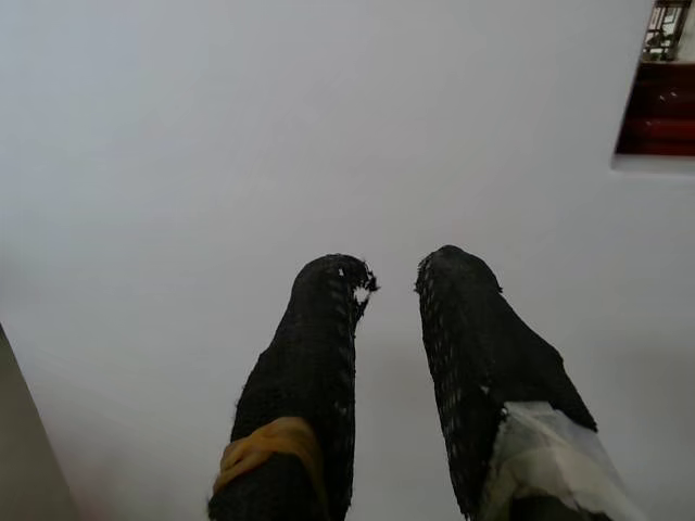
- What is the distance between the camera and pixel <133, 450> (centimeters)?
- 77.1 centimeters.
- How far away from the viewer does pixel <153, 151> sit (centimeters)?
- Close to 46.3 centimeters.
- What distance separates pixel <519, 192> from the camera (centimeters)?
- Pixel <519, 192> sits about 43.6 centimeters away.
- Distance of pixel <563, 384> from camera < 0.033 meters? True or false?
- false
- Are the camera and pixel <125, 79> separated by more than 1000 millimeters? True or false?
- false
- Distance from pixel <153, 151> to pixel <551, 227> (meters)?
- Looks like 0.418 meters.
